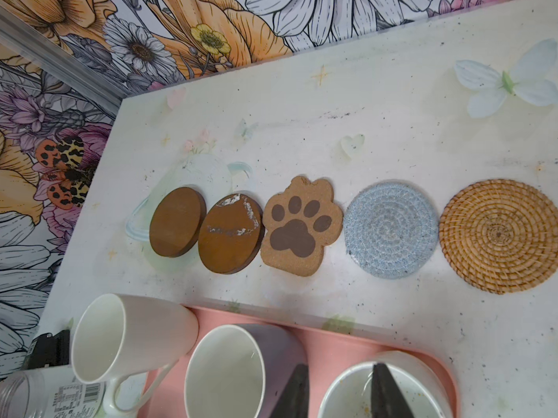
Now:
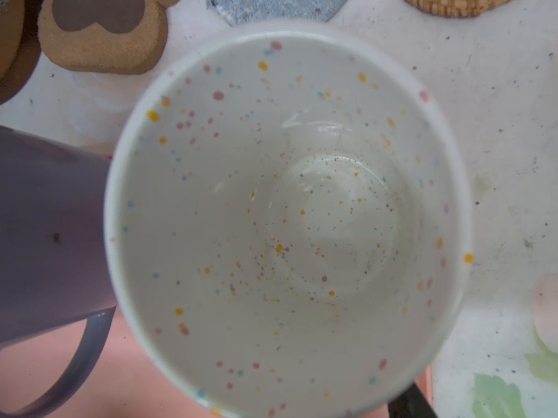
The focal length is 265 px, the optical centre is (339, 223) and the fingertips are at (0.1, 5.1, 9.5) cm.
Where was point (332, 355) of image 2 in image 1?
out of view
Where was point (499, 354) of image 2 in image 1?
out of view
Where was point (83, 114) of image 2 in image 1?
[271, 290]
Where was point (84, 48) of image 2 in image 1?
[280, 260]
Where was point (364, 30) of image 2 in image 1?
[432, 284]
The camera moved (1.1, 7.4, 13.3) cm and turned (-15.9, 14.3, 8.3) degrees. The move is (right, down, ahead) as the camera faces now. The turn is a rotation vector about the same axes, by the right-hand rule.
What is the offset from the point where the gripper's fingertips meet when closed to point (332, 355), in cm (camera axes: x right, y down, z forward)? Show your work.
In image 1: out of view, so can't triangulate
Depth ≈ 8.2 cm
Right of the camera ≈ -0.2 cm
Down from the camera ≈ 3.8 cm
From the fingertips = (right, down, depth) - fingertips = (-0.2, 3.8, 8.2) - (0.1, 5.1, 9.5) = (-0.3, -1.3, -1.3) cm
Would the fingertips close on that exact spot? maybe
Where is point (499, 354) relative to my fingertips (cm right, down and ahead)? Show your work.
In image 1: out of view, so can't triangulate
Depth ≈ 14.6 cm
Right of the camera ≈ 8.8 cm
Down from the camera ≈ 6.7 cm
From the fingertips = (right, down, depth) - fingertips = (8.8, 6.7, 14.6) - (0.1, 5.1, 9.5) = (8.7, 1.6, 5.1) cm
Would the fingertips close on that exact spot? no
